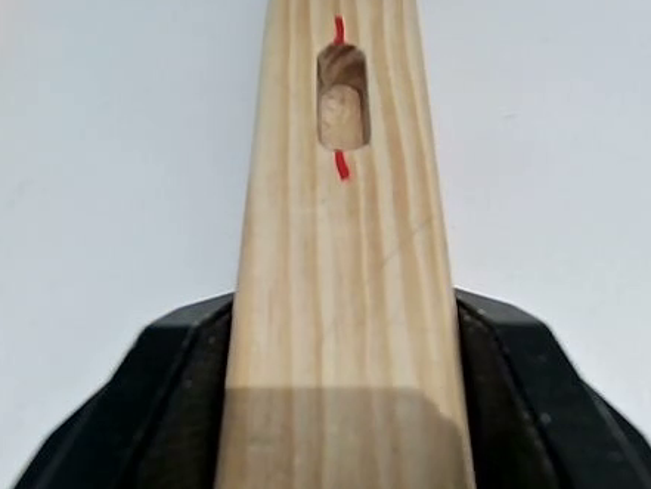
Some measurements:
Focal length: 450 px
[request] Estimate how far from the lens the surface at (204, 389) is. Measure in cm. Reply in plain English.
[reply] 7.3 cm from the camera.
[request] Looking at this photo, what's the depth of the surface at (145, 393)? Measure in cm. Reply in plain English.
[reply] It's 6.3 cm away.
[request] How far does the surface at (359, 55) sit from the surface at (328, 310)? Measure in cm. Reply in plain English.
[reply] ~6.5 cm
